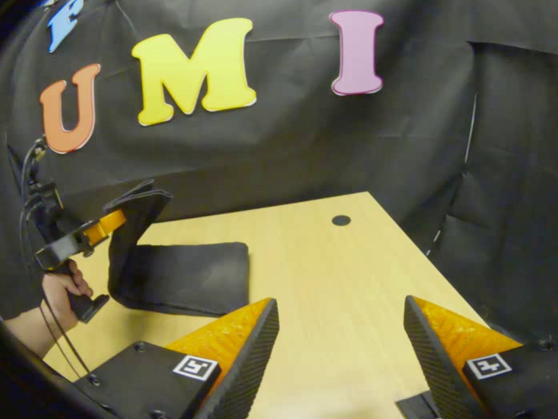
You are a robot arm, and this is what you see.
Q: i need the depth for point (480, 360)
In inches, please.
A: 2.1 in.
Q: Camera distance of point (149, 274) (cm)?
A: 53.6 cm.
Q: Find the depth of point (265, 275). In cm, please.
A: 55.0 cm.
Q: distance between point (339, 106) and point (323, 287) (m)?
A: 0.555 m.
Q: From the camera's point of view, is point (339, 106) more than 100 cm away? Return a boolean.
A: False
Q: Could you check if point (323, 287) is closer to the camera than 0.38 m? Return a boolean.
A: False
